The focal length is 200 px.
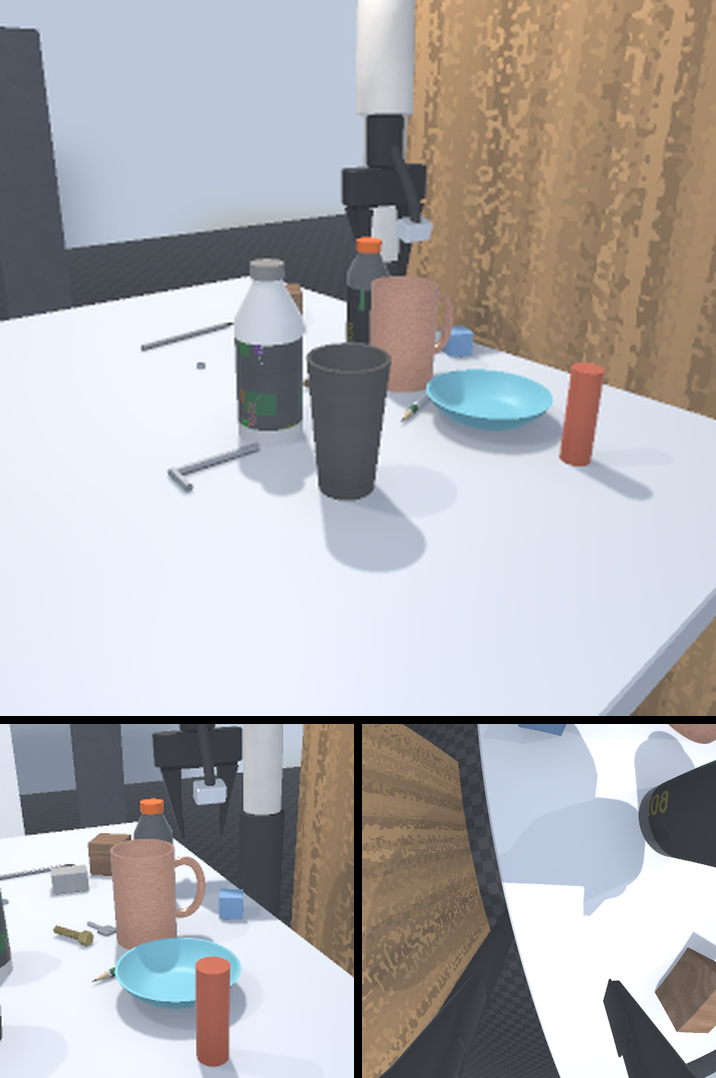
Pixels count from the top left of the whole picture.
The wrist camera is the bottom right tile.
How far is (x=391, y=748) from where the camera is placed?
0.337 meters

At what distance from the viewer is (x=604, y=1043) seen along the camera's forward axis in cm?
17.8

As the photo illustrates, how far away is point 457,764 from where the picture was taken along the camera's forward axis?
760 mm

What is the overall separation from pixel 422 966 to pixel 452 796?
0.683 meters

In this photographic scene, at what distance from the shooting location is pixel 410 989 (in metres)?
0.393

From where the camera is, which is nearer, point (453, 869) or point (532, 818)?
point (532, 818)

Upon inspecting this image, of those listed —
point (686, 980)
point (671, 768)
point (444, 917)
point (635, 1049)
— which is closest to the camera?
point (635, 1049)

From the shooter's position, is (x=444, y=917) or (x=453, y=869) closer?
(x=444, y=917)

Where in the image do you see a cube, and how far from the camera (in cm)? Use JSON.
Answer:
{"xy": [698, 993], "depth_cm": 10.2}

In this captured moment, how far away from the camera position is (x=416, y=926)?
1.541 feet

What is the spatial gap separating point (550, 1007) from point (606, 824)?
15.6 cm

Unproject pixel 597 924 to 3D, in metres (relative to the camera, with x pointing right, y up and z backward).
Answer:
(0.041, -0.016, -0.135)

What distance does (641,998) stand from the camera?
0.154 metres

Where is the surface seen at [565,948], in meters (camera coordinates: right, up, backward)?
(0.019, -0.035, -0.143)

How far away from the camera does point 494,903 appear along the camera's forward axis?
96.3 centimetres

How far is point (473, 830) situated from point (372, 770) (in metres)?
0.586

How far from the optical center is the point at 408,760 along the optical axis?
42.2 cm

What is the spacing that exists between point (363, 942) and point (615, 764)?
47.8cm
